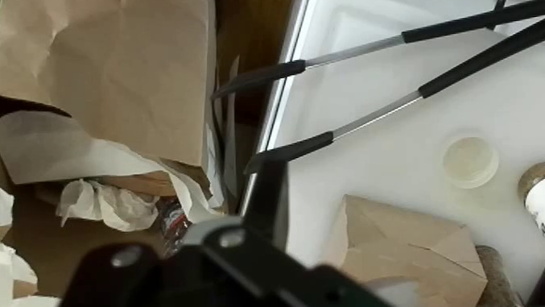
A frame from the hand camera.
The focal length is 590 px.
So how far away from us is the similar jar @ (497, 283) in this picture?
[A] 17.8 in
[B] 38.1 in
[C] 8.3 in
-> [A]
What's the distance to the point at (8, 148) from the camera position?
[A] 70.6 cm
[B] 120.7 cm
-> [A]
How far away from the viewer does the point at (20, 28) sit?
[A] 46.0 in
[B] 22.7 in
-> [B]
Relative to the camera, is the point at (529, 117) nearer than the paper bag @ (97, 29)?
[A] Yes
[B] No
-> [A]
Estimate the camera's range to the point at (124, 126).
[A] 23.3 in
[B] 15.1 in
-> [A]
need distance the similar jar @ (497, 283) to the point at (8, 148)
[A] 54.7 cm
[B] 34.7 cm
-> [A]
